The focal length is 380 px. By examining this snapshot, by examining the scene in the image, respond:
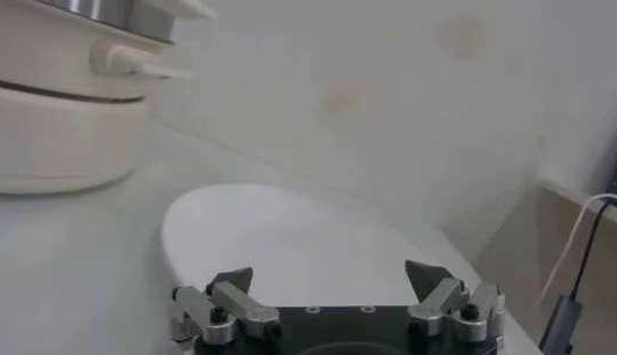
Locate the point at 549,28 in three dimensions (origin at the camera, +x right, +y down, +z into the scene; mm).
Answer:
(406, -250, 633)

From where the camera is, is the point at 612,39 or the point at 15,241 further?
the point at 612,39

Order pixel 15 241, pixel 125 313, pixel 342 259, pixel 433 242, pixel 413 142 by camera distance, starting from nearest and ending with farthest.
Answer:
pixel 125 313 → pixel 15 241 → pixel 342 259 → pixel 433 242 → pixel 413 142

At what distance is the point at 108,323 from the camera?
0.220m

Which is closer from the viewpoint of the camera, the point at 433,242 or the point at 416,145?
the point at 433,242

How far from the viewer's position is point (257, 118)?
66.4cm

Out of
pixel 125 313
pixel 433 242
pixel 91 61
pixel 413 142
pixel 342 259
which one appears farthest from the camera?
pixel 413 142

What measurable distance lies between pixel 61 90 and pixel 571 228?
82.1cm

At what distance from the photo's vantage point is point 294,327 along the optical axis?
5.94 inches

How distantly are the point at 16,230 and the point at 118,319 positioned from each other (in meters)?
0.112

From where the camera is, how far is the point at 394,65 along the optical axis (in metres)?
0.645

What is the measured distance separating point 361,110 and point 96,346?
0.544 metres

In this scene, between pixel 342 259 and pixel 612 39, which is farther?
pixel 612 39

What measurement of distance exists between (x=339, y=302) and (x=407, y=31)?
1.595 feet

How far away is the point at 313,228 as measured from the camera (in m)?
0.450

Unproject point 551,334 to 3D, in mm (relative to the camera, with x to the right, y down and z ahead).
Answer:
(316, 204, 482)

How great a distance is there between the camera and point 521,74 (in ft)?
2.131

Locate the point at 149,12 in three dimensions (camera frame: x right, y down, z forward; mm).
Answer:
(-133, -138, 321)

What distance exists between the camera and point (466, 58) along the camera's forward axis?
644mm

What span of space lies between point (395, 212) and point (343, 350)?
0.584m

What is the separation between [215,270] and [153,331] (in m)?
0.073

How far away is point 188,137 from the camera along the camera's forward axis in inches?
25.84

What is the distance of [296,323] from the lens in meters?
0.155
